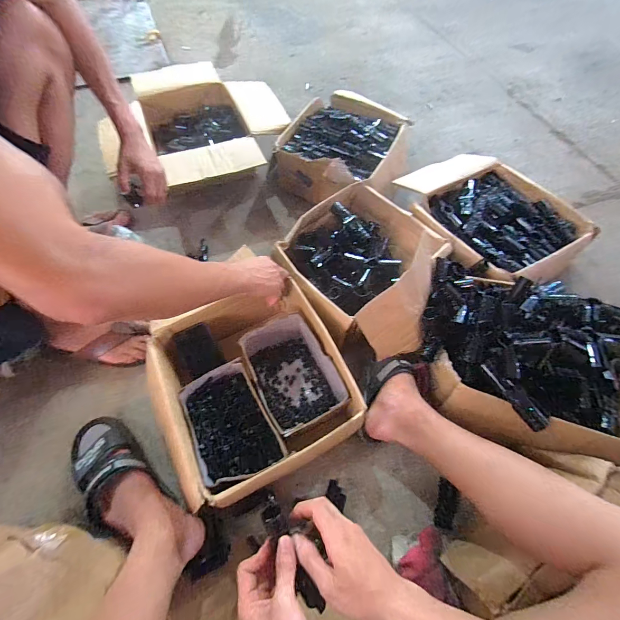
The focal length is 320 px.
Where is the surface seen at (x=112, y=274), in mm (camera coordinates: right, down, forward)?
(-201, -36, 328)

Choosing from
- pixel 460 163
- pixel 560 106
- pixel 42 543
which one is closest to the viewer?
pixel 42 543

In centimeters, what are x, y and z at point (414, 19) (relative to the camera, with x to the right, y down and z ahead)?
(56.9, -157.8, 175.8)

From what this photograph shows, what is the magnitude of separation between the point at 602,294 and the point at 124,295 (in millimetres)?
1204

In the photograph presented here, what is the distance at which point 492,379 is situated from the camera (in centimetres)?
56.2

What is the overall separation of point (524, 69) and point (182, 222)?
1600 millimetres

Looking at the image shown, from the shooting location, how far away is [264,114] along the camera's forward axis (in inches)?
38.69

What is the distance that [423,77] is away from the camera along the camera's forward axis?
138.5 cm

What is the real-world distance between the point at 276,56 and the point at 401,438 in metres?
1.641

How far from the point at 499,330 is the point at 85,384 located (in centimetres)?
82.3

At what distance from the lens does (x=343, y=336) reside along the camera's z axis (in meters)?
0.660

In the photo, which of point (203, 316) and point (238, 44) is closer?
point (203, 316)

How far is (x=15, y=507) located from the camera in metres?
0.576

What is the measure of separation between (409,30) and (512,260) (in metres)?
1.591

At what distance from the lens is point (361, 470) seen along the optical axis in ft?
2.044

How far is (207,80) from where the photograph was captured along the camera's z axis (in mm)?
1100

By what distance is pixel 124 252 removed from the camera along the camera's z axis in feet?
1.123

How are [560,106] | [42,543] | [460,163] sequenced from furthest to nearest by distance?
[560,106] > [460,163] > [42,543]

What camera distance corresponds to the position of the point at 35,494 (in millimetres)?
589

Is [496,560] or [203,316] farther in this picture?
[203,316]

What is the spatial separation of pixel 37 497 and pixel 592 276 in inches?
56.80

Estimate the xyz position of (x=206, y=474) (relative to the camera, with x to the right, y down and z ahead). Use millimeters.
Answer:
(-168, 267, 526)

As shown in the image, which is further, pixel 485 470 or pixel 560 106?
pixel 560 106
